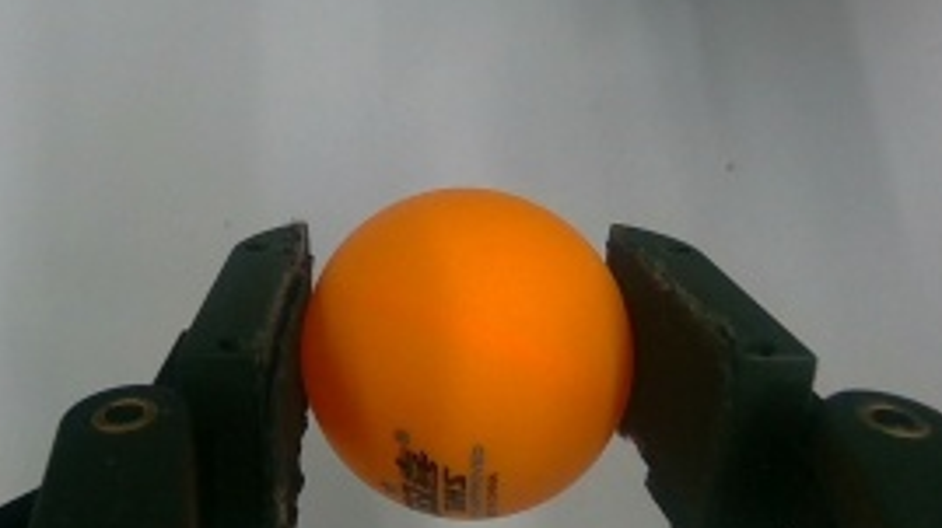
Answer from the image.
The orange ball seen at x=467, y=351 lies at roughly 7.1cm from the camera.
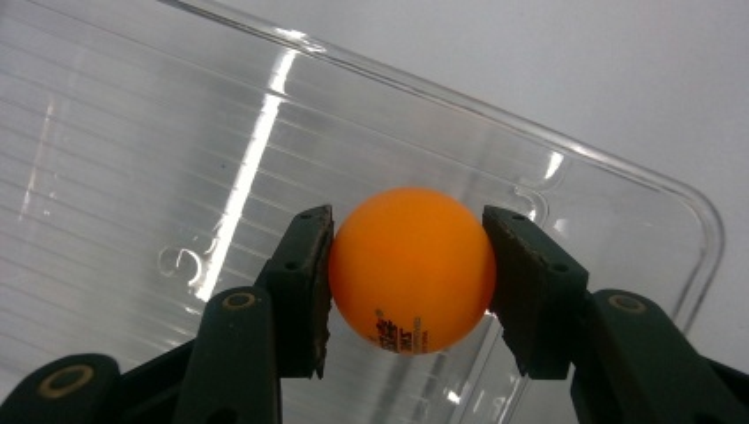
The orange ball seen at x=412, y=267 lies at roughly 7.0cm from the camera.
